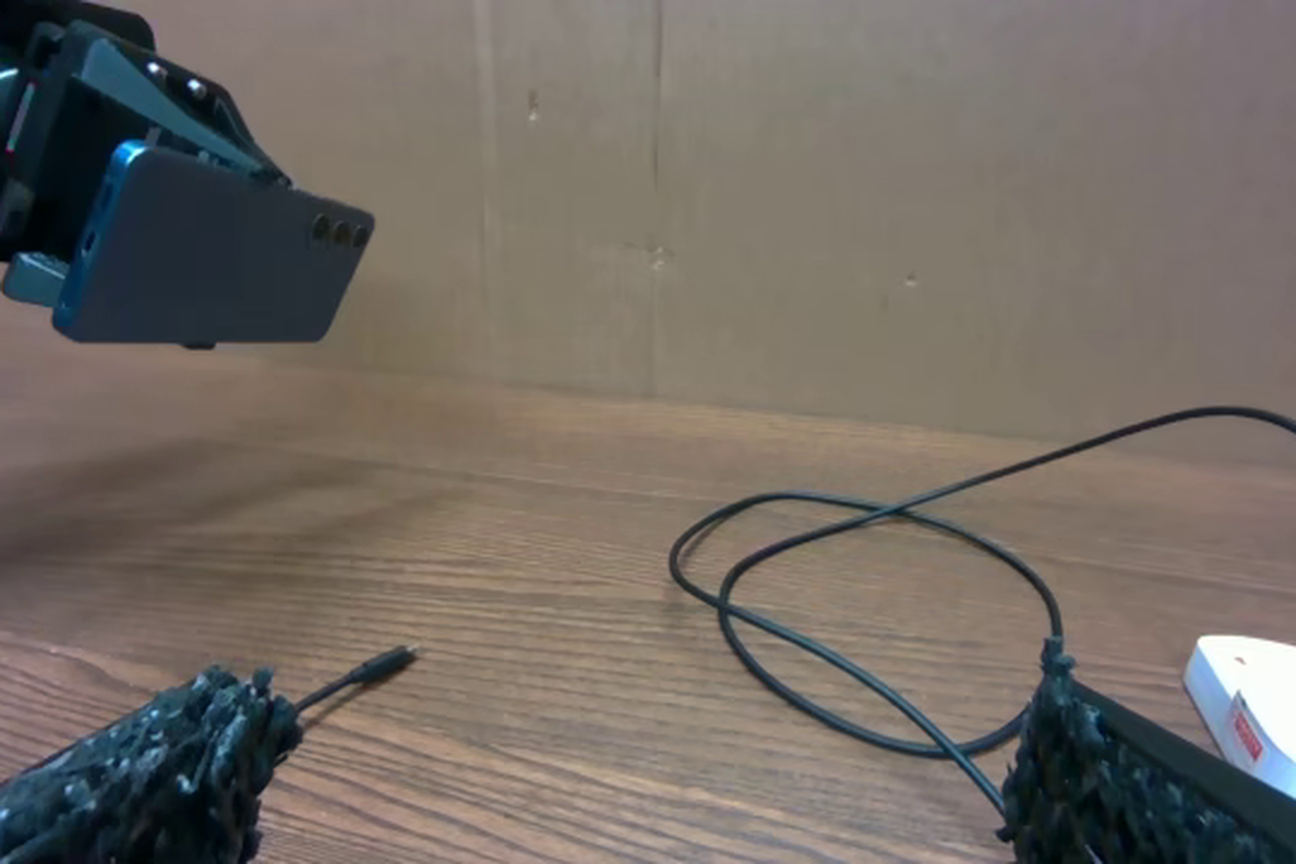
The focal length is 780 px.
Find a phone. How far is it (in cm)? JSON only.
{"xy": [217, 255], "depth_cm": 31.7}
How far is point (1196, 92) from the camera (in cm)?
48.8
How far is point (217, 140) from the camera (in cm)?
31.9
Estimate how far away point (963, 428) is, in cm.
60.7
